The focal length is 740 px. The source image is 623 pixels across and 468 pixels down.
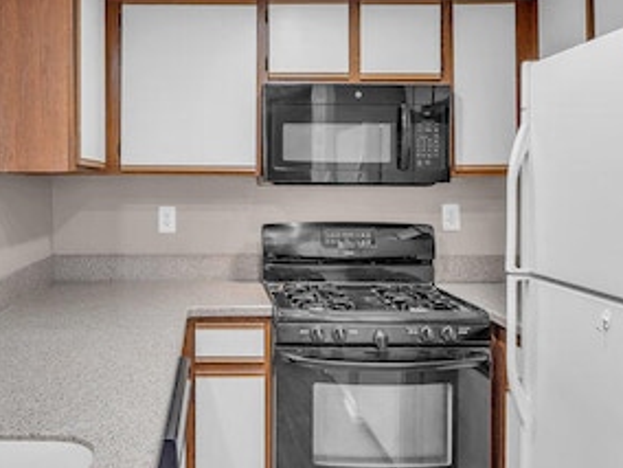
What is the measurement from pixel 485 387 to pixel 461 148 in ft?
3.32

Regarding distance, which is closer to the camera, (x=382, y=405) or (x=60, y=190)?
(x=382, y=405)

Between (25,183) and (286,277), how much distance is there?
1.18m

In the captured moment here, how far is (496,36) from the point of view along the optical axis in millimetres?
3197

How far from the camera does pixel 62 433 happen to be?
1282 millimetres

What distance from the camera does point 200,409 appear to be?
8.94 feet

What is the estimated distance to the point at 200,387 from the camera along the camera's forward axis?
2719 millimetres

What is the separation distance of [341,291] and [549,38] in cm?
130

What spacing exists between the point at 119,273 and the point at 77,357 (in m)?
1.46

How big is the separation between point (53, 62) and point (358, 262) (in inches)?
62.5

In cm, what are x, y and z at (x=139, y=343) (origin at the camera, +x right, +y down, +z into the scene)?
(-48, 30, 203)

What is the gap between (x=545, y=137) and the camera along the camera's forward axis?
188 cm

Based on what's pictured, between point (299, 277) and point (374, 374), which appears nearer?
point (374, 374)

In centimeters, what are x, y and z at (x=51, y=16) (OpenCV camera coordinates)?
(-85, -71, 228)

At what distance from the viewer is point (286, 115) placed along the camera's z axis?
9.75ft

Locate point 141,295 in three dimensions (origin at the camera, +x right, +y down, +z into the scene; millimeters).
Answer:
(-678, 243, 2889)

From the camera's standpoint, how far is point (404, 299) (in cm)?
293

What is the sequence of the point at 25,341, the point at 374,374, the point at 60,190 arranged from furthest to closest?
the point at 60,190, the point at 374,374, the point at 25,341

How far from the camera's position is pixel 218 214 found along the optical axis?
132 inches

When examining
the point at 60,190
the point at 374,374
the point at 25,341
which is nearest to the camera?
the point at 25,341

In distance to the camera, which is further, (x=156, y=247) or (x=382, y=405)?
(x=156, y=247)

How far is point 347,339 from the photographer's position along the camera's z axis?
2.66 metres

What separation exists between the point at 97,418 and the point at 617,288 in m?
1.04
